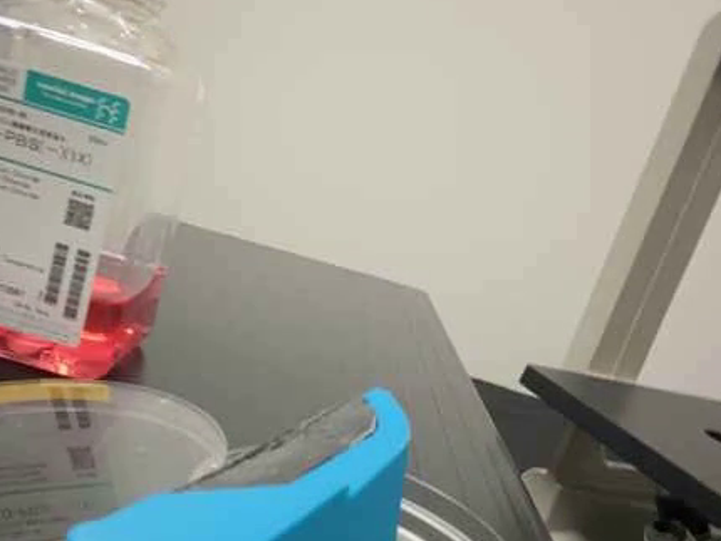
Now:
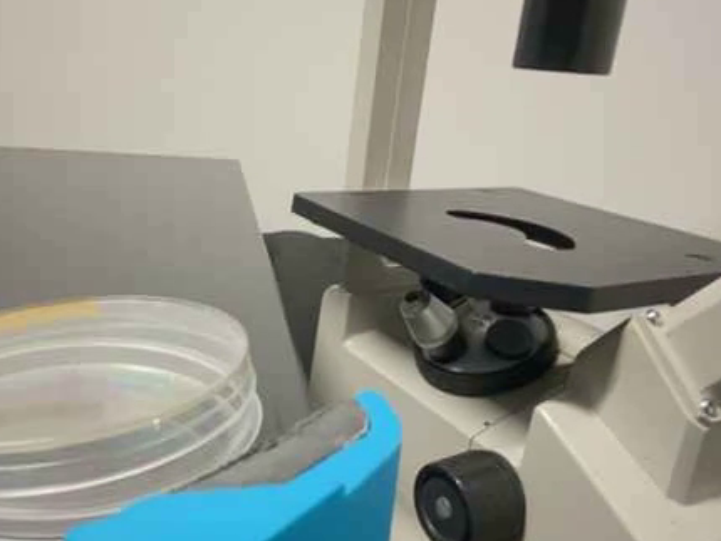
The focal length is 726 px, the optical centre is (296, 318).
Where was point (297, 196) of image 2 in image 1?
[530, 368]
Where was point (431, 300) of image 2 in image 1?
[687, 537]
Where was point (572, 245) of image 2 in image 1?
out of view
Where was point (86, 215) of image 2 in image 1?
[301, 327]
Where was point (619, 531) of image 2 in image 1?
out of view
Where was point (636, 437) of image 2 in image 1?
out of view
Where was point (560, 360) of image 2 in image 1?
out of view
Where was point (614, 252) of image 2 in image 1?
out of view
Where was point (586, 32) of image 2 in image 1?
out of view
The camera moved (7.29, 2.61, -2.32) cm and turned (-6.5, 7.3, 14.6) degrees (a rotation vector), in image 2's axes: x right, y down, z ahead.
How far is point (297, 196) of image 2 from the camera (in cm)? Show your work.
Match in image 1: (530, 368)
Lens distortion: small
Without the rotation = (530, 368) rotated by (6.5, -7.3, -14.6) degrees = (427, 239)
Shift in x = 427 - 297 = 130 px
Pixels from centre = 427 - 296 = 131 px
Depth = (focal length * move right - pixels from centre * move ahead) / shift = (726 * 7.29 - 131 * (-2.32)) / 130 = (5292.54 - (-303.92)) / 130 = 5596.46 / 130 = 43.0 cm
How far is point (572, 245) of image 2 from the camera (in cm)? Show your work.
Match in image 1: out of view, so can't triangulate
Depth: about 36.8 cm
